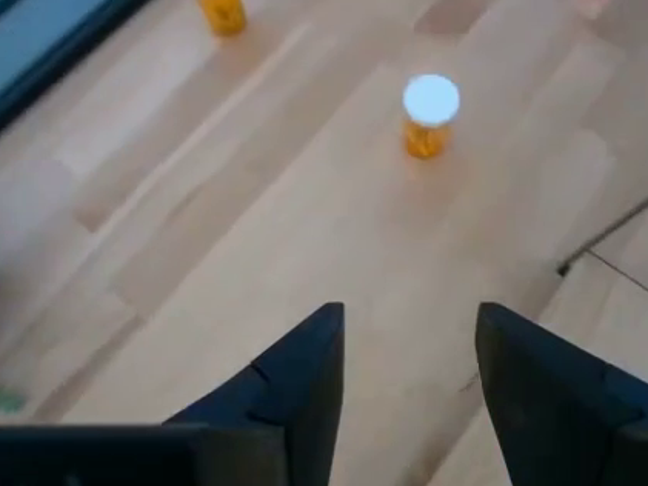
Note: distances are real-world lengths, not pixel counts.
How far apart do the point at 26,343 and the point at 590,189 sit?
1.631ft

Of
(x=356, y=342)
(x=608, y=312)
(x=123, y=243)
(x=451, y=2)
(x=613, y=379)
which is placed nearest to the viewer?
(x=613, y=379)

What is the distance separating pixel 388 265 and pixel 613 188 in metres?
0.212

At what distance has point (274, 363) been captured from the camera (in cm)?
7.7

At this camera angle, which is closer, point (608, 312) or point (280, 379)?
point (280, 379)

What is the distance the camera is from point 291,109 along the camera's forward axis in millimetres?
477

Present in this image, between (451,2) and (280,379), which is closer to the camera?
(280,379)

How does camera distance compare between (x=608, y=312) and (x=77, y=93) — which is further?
(x=77, y=93)

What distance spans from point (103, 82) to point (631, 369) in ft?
1.733

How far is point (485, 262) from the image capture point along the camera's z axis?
412mm

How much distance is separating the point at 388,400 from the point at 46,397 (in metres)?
0.272

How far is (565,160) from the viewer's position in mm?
433

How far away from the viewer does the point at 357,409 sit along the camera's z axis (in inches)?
15.15

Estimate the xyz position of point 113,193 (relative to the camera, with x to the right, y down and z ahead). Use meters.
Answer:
(-0.190, -0.045, 0.466)

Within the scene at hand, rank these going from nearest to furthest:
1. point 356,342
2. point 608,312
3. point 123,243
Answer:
point 608,312
point 356,342
point 123,243

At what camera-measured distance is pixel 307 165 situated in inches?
17.99

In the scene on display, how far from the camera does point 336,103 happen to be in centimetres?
47.5

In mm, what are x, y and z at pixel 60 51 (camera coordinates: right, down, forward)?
(-258, -188, 508)

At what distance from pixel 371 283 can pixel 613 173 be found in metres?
0.240

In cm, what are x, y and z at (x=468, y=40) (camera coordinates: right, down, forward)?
(14.4, -20.1, 48.4)

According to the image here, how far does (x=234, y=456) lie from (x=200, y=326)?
389 millimetres

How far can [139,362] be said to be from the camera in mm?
414

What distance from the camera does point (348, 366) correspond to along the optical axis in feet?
1.299
